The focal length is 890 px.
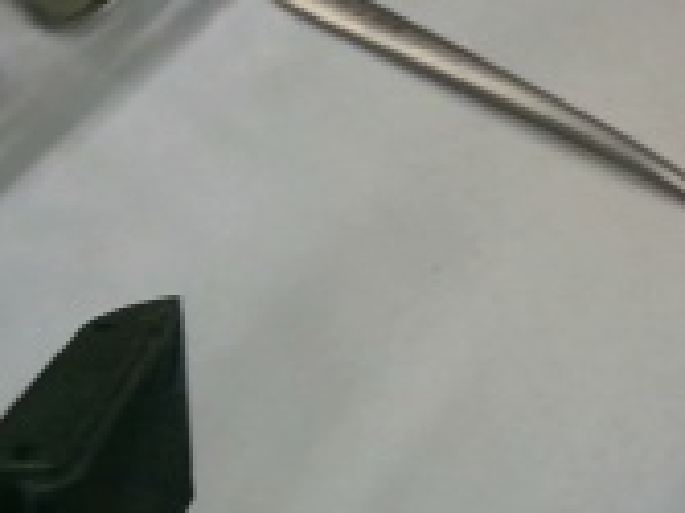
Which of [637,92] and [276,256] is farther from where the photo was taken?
[637,92]

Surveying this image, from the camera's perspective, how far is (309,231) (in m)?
0.212

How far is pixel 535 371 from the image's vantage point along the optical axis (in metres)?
0.203

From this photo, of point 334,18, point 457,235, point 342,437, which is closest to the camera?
point 342,437

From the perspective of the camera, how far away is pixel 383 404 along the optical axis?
19.6 cm

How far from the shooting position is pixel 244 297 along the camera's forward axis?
20.4cm

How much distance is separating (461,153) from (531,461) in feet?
0.257

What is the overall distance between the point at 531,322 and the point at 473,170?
0.042 metres

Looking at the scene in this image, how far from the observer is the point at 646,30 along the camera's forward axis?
246mm

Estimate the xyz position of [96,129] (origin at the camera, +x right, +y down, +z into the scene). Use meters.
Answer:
(-0.059, -0.030, 0.219)

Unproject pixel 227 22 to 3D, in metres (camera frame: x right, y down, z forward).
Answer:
(-0.029, -0.060, 0.235)

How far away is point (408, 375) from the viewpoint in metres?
0.200

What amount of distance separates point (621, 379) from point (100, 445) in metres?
0.157

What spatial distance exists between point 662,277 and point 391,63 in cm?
8.7

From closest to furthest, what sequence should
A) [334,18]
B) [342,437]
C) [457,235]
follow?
[342,437] < [457,235] < [334,18]

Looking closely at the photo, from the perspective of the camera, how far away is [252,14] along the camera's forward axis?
0.776ft

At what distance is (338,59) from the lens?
9.17 inches

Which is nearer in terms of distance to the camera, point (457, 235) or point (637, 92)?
point (457, 235)

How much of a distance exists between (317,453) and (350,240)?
52 millimetres

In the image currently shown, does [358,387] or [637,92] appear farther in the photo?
[637,92]

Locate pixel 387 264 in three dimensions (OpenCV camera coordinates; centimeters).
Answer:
(1.1, 0.2, 21.1)

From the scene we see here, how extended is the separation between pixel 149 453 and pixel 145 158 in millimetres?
142

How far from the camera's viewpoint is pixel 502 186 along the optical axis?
222mm
